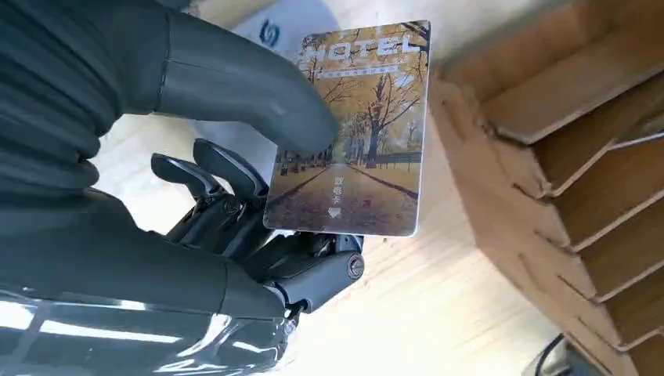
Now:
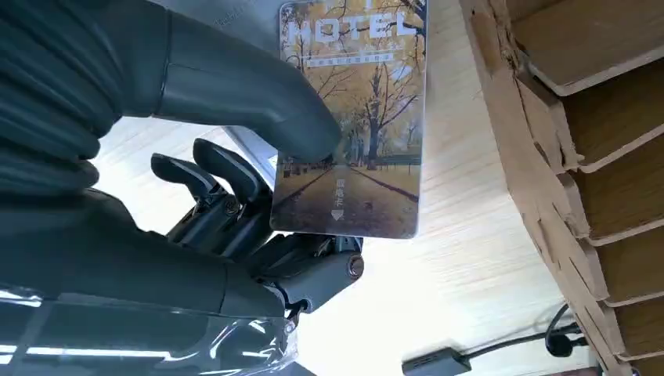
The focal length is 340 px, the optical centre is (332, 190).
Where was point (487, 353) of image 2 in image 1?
out of view
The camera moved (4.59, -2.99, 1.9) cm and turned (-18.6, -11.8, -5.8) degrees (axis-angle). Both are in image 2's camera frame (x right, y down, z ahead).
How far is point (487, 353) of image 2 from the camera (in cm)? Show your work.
Match in image 1: out of view, so can't triangulate
Depth ≈ 40.5 cm
